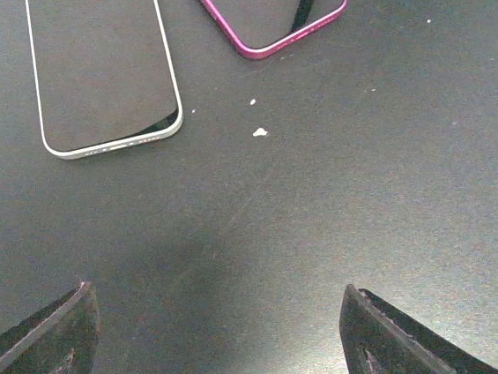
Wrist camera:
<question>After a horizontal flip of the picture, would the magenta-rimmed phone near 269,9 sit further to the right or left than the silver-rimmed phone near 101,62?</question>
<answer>left</answer>
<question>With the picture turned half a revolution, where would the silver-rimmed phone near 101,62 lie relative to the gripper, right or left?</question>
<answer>right</answer>
